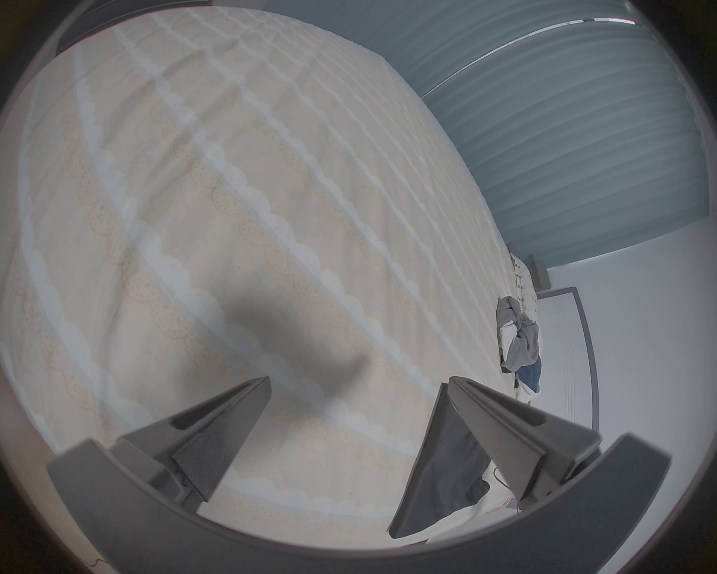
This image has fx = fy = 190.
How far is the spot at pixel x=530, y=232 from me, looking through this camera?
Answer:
Roughly 1.203m from the viewpoint.
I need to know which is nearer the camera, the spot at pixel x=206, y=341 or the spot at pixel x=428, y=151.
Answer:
The nearer one is the spot at pixel x=206, y=341.
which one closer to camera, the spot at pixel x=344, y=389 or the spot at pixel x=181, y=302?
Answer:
It looks like the spot at pixel x=181, y=302 is nearer.
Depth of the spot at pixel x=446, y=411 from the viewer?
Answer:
It's roughly 0.211m from the lens.
